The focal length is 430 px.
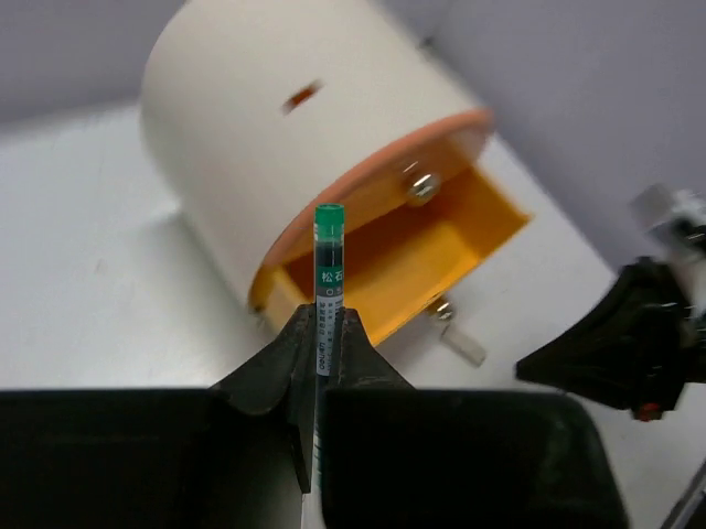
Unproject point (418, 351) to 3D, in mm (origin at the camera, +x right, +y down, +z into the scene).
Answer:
(81, 90, 473)

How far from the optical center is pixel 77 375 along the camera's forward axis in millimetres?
367

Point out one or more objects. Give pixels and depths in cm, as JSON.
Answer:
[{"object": "thin green-capped pen", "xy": [328, 277], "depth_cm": 13.3}, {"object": "open yellow drawer", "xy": [412, 256], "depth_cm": 40.5}]

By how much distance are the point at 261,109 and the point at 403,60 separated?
101 millimetres

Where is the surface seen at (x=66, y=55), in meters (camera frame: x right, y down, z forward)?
(-0.283, -0.217, 0.436)

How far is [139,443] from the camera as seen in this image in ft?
0.103

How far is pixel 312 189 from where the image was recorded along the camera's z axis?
0.243m

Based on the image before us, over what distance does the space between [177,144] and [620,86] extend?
1.883ft

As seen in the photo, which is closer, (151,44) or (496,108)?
(151,44)

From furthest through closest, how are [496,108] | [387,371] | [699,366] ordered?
[496,108] > [699,366] > [387,371]

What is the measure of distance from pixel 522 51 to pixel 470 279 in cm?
38.1

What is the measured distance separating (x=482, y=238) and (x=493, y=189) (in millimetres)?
50

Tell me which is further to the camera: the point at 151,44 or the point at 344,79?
the point at 151,44

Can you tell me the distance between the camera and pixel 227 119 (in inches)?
10.50

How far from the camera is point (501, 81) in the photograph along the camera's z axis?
2.288 ft

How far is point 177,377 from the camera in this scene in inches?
15.34

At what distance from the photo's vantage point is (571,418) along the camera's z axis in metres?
0.032

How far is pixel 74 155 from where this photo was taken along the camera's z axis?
1.496 ft
